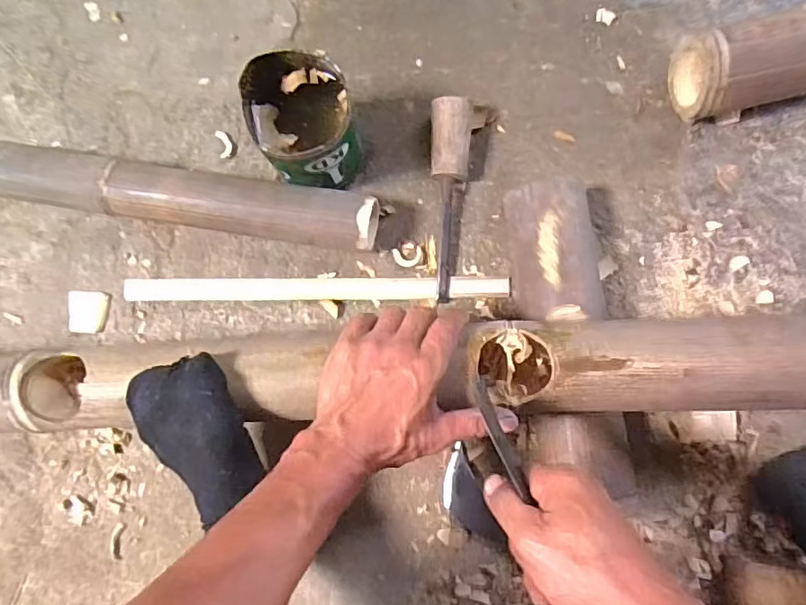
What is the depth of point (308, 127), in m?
0.487
